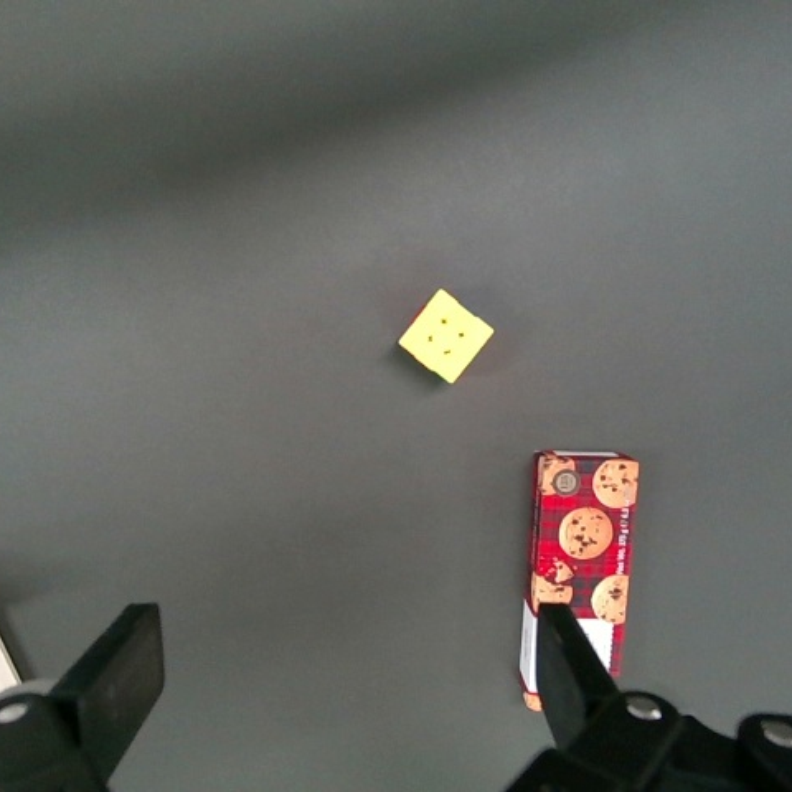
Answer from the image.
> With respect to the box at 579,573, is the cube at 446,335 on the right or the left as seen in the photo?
left
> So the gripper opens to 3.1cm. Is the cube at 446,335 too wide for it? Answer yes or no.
yes
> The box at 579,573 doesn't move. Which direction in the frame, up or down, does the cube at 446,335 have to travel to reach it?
down
